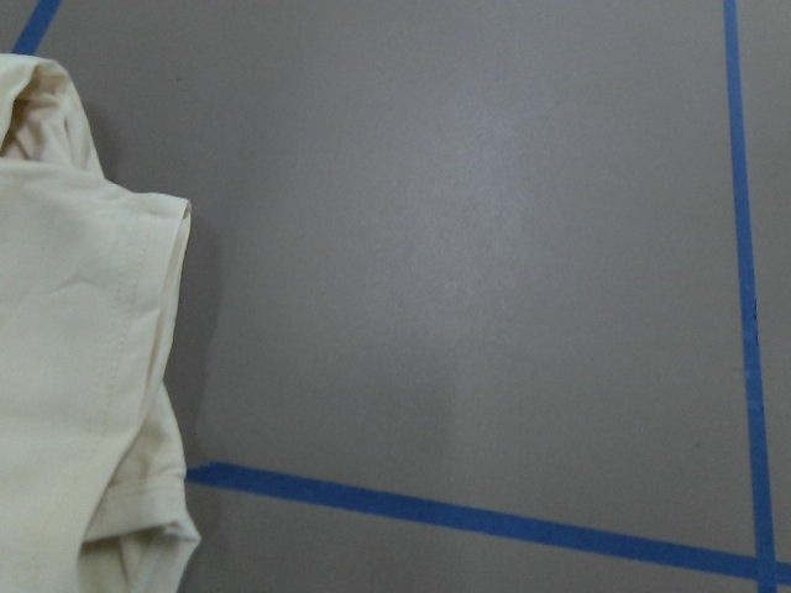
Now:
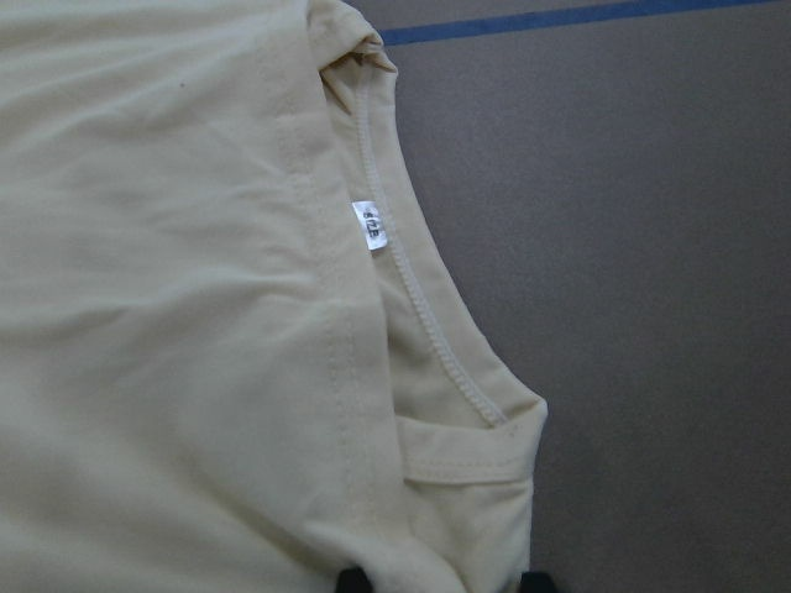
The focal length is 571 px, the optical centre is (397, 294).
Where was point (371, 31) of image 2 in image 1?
[173, 517]
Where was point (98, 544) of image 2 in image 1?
out of view
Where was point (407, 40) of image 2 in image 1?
[231, 489]
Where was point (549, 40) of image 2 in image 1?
[373, 541]
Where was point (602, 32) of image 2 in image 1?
[429, 549]
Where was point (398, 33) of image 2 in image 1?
[226, 476]
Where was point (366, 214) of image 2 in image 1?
out of view
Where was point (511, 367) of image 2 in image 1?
out of view
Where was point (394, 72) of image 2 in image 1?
[194, 542]
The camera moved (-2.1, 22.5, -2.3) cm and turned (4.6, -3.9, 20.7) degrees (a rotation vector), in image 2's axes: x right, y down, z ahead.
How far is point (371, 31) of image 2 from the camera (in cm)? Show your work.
Match in image 1: (173, 517)
Lens distortion: small
Without the rotation = (173, 517) rotated by (-4.6, 3.9, -20.7) degrees = (310, 626)
Shift in y = 626 − 31 = 595 px
Pixels from centre = 626 − 294 = 332 px
Depth = (focal length × move down − pixels from centre × move ahead) / shift = (571 × 22.5 − 332 × (-2.3)) / 595 = (12847.5 − (-763.6)) / 595 = 13611.1 / 595 = 22.9 cm
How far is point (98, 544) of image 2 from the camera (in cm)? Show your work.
Match in image 1: out of view, so can't triangulate
Estimated depth ≈ 15.6 cm
